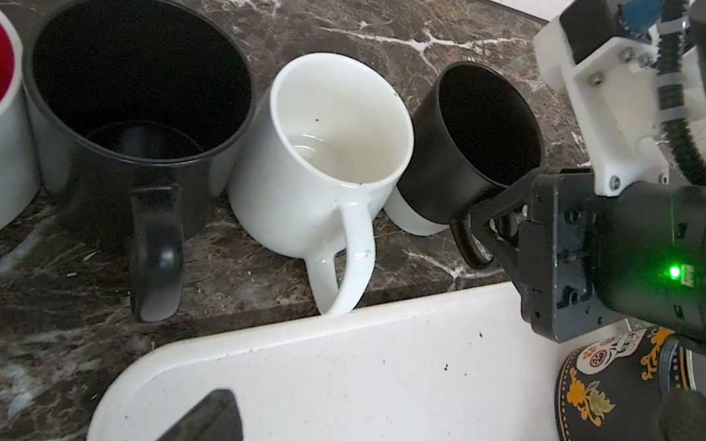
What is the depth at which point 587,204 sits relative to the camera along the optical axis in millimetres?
171

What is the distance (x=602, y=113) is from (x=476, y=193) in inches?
3.53

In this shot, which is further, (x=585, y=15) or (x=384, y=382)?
(x=384, y=382)

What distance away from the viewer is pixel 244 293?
281 millimetres

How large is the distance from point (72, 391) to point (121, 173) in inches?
4.11

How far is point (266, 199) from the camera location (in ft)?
0.824

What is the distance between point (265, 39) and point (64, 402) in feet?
0.796

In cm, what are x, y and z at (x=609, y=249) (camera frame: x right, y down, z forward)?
(10.7, 1.2, 16.7)

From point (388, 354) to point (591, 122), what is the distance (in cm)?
18.5

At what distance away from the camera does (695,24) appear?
95 millimetres

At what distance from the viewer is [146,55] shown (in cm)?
23.9

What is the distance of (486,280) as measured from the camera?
34.6 centimetres

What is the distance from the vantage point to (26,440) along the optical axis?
0.755ft

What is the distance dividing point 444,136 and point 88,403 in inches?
7.94

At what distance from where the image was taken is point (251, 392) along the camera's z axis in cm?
26.0

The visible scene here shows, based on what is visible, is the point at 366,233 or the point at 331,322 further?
the point at 331,322

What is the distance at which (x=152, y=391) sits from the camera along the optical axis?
0.804 ft

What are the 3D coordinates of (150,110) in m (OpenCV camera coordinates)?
(-0.109, -0.060, 0.277)

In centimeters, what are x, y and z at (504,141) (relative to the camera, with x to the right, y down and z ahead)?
(10.8, -5.2, 29.5)

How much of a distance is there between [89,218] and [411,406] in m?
0.195

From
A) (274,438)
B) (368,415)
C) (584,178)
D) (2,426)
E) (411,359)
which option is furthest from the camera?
(411,359)

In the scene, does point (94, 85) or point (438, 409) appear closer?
point (94, 85)

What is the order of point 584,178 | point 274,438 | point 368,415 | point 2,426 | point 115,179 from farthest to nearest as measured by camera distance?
1. point 368,415
2. point 274,438
3. point 2,426
4. point 115,179
5. point 584,178
